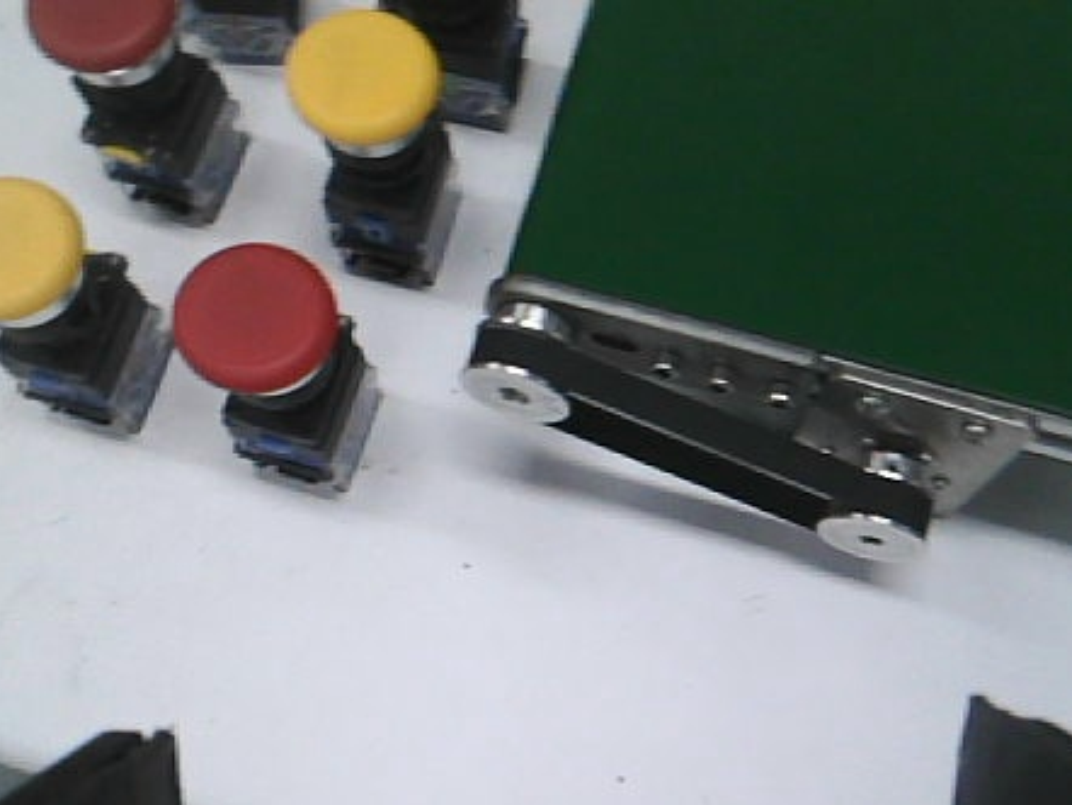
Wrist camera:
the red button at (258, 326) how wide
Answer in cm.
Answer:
Something like 3.7 centimeters.
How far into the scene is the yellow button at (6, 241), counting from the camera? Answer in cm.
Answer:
The camera is 28.0 centimeters from the yellow button at (6, 241).
